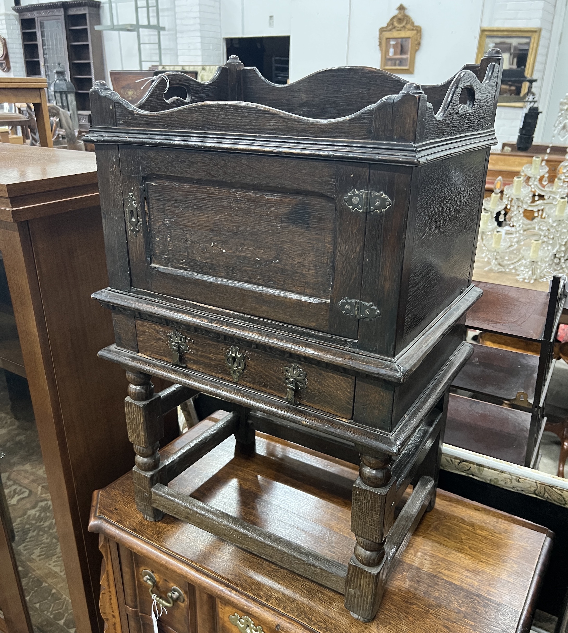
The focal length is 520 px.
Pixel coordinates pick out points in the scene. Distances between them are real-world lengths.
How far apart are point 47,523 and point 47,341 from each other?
57 cm

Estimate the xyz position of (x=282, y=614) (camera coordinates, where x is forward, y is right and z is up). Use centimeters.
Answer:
(92, 0, -53)

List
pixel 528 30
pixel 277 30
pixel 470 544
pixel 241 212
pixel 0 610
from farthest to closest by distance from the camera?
pixel 277 30 → pixel 528 30 → pixel 0 610 → pixel 470 544 → pixel 241 212

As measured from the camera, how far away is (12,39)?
10.3 meters

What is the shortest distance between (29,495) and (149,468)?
52 centimetres

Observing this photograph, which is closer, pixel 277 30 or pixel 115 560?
pixel 115 560

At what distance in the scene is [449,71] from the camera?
694cm

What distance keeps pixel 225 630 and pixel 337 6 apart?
315 inches

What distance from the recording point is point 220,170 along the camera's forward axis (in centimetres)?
77

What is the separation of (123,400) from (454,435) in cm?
137

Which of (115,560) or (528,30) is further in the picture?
(528,30)

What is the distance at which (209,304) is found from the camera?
87 cm

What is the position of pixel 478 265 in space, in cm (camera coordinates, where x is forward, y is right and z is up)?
(365, 136, 36)

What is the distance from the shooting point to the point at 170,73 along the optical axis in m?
0.98

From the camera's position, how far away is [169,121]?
0.79 m

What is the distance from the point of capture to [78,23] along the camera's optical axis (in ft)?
31.0

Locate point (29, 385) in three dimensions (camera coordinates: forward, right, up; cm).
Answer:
(116, -57, -15)

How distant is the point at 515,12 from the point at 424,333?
7016 millimetres

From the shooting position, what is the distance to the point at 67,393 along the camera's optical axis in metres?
1.17

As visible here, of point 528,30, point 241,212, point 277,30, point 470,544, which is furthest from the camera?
point 277,30

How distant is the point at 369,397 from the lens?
75 centimetres

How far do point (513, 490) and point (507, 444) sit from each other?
0.97m
